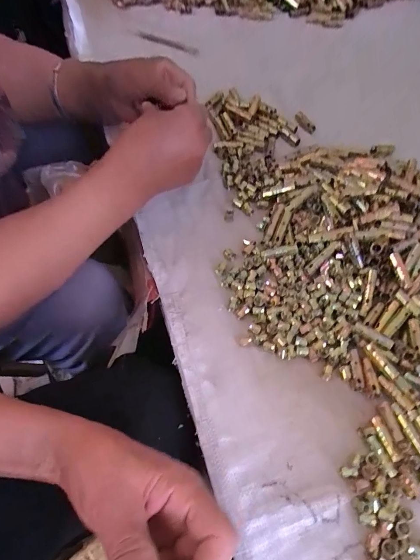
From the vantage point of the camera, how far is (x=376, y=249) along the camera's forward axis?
376 millimetres

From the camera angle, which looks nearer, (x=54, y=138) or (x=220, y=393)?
(x=220, y=393)

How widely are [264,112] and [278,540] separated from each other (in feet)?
1.827

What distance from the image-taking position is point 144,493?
170 millimetres

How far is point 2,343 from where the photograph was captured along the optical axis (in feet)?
1.171

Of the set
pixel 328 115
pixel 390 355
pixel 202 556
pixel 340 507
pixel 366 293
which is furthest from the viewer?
pixel 328 115

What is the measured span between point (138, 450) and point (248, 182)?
0.368 metres

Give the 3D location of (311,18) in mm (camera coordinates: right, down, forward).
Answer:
(213, -510, 802)

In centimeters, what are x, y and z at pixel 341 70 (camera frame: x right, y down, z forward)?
(25.1, -37.1, 70.8)

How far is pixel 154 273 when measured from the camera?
0.374 metres

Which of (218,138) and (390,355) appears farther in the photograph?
(218,138)

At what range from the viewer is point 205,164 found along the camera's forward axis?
48.9 cm

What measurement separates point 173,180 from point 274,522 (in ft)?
1.131

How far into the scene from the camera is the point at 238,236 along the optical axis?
1.355ft

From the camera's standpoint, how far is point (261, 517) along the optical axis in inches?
8.93

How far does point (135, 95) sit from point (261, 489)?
20.24 inches

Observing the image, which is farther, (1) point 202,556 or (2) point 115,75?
(2) point 115,75

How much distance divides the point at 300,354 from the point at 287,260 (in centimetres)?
11.3

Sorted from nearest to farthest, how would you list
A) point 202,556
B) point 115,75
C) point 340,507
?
point 202,556
point 340,507
point 115,75

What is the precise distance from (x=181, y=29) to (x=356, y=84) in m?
0.368

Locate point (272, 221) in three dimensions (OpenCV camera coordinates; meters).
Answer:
(0.077, -0.061, 0.415)

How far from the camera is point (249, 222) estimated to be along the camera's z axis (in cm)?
43.0

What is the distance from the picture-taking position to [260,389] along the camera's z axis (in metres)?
0.307
